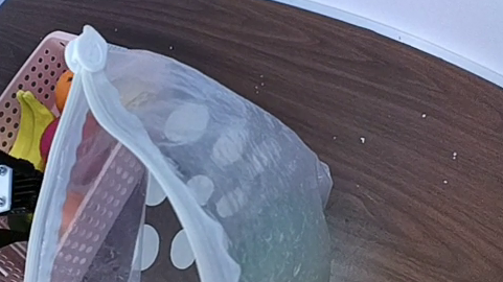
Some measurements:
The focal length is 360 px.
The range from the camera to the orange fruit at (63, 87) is 15.8 inches.
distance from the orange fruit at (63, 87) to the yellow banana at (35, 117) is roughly 2.3 inches
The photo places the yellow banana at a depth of 16.4 inches.
